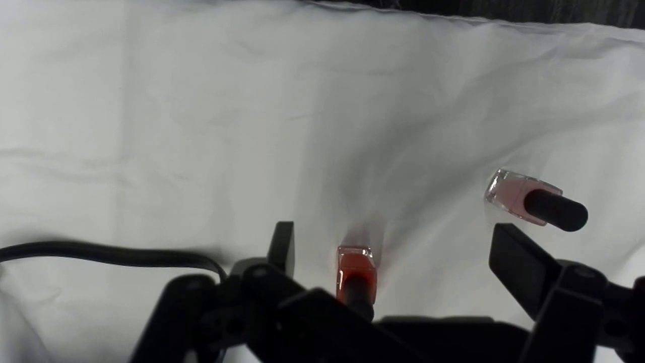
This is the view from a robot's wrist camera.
<question>gripper aperture needed for the slim black cylindrical cap at (550,207)? Answer in a sentence.</question>
<answer>It's about 1.7 cm across.</answer>
<question>depth from camera for the slim black cylindrical cap at (550,207)
Tell me briefly.</question>
<answer>Around 21.5 cm.</answer>
